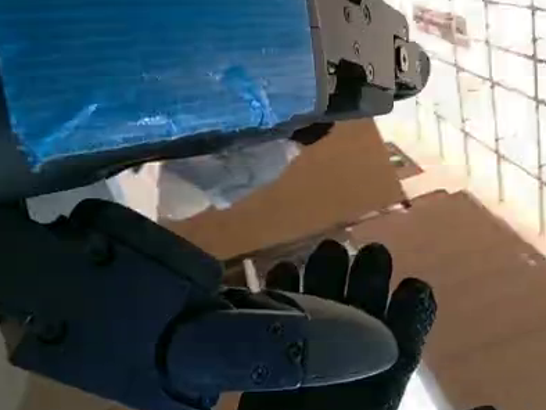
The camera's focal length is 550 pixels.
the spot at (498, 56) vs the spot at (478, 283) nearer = The spot at (478, 283)
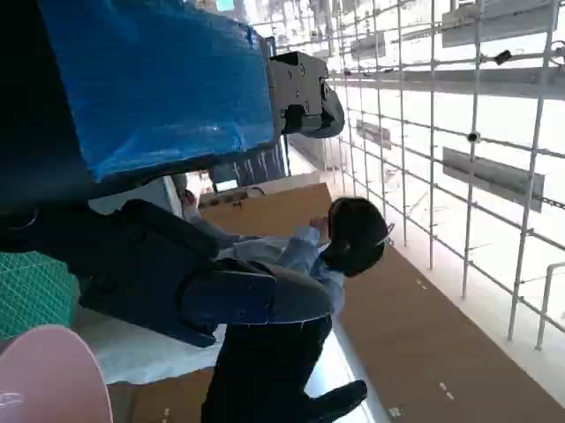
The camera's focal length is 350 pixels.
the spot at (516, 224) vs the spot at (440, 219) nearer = The spot at (516, 224)
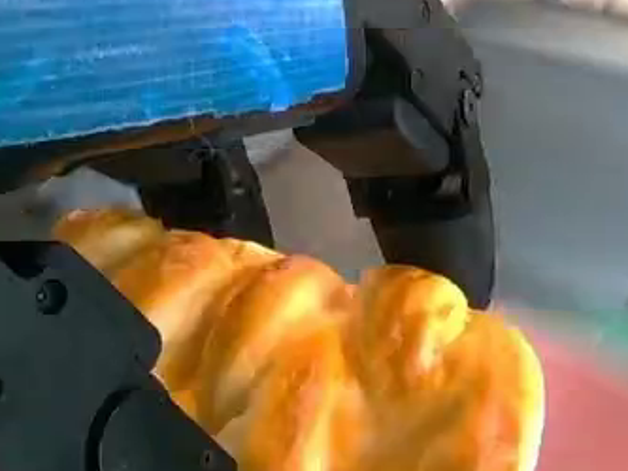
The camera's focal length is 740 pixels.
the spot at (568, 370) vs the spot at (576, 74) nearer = The spot at (568, 370)
